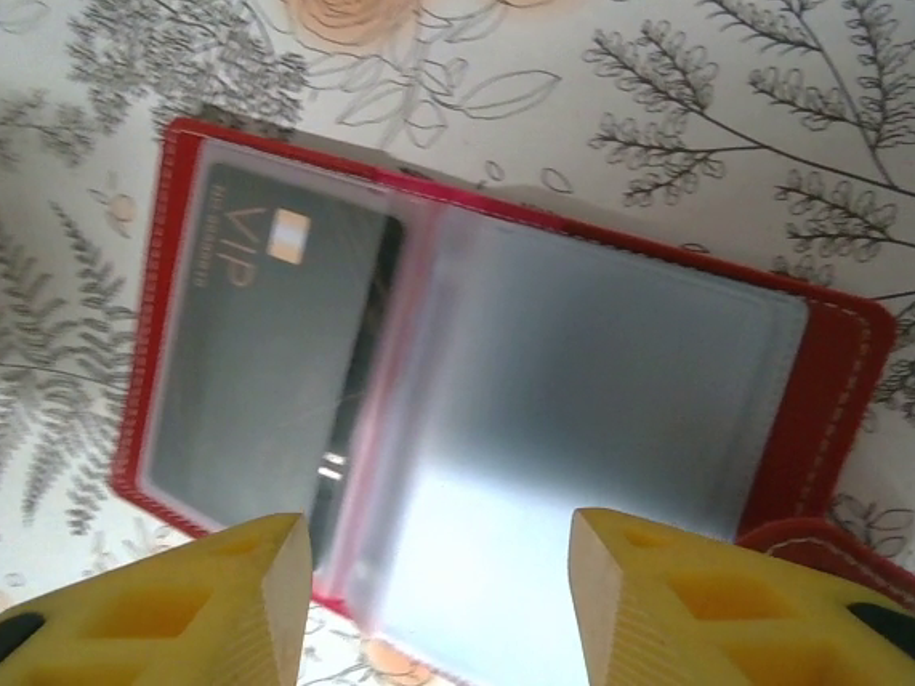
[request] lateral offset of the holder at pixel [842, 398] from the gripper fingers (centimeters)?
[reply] 7.1 centimeters right
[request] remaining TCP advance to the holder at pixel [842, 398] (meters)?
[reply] 0.021 meters
